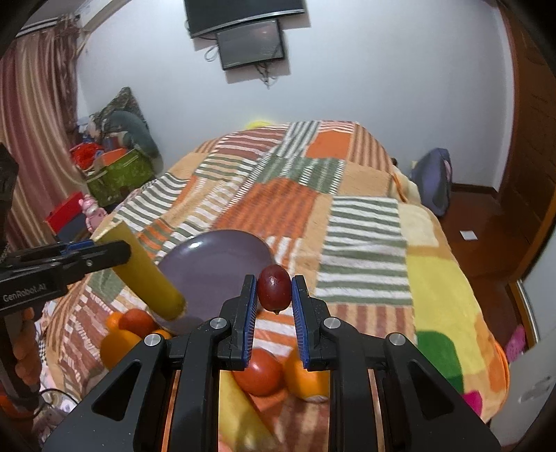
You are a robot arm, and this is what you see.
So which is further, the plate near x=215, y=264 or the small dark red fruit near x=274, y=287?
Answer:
plate
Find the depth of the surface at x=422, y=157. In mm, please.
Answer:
1215
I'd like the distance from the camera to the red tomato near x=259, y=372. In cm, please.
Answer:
15.3
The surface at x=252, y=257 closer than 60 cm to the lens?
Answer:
yep
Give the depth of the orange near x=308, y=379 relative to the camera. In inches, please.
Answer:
5.7
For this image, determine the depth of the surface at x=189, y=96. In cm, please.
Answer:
120.5
